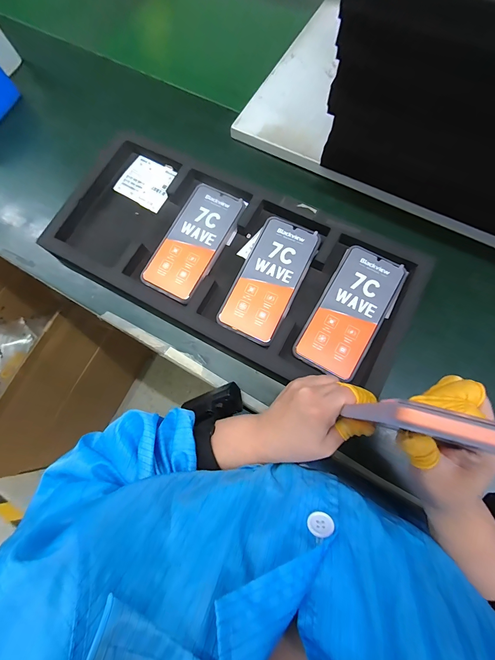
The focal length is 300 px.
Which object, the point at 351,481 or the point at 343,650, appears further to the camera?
the point at 351,481

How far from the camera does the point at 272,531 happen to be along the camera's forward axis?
8.58 inches

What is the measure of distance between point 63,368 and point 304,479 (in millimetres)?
700

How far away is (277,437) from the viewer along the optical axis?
28.0 centimetres

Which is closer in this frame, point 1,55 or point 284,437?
point 284,437

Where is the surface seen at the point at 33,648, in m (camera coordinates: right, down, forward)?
(-0.094, 0.139, 0.131)

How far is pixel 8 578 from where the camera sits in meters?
0.144

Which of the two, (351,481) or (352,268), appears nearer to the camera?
(352,268)

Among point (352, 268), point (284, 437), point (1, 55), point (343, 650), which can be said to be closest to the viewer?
point (343, 650)

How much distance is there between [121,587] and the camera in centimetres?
15.8

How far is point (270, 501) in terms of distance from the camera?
0.242 metres

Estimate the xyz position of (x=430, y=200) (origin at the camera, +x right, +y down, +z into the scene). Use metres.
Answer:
(0.290, -0.205, 0.473)

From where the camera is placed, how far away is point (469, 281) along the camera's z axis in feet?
1.319

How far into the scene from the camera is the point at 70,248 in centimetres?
41.4

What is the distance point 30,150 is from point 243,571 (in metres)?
0.652

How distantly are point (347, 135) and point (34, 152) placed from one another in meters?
0.498

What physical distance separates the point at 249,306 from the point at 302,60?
425 mm

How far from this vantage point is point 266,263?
39.1cm

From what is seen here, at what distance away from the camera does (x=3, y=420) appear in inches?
25.19

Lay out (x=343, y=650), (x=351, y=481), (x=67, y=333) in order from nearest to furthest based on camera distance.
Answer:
1. (x=343, y=650)
2. (x=351, y=481)
3. (x=67, y=333)

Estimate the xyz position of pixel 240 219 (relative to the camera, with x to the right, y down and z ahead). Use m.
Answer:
(-0.009, -0.150, 0.404)

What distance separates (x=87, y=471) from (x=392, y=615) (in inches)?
10.54

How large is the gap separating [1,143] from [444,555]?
80.1 centimetres
